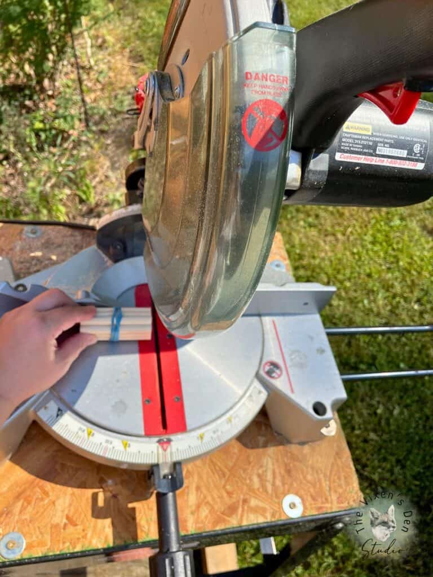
Of the saw blade guard located at [219, 182] and the craftsman specification label located at [384, 140], the camera is closer to the saw blade guard.
From the camera's viewpoint, the farther of the red stripe marking located at [149, 373] and the red trigger located at [393, 101] is the red stripe marking.
In the depth comparison of pixel [347, 143] and pixel [299, 359], the closer one is pixel [347, 143].
